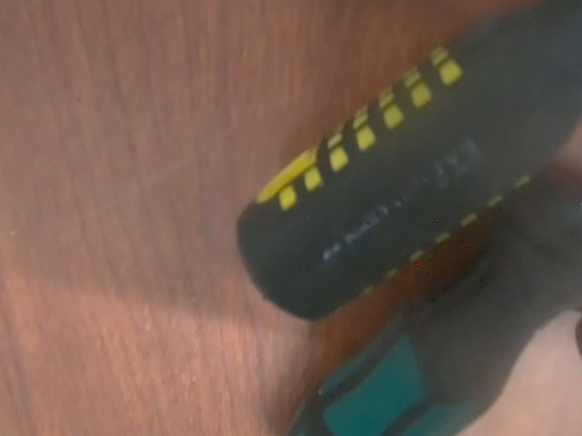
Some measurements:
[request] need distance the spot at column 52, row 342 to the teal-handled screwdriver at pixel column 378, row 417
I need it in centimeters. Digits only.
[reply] 9.6
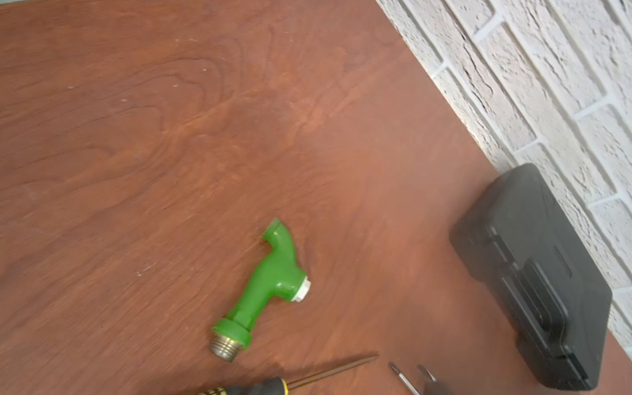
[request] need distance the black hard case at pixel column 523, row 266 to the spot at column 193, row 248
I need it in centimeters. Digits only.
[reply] 35.3
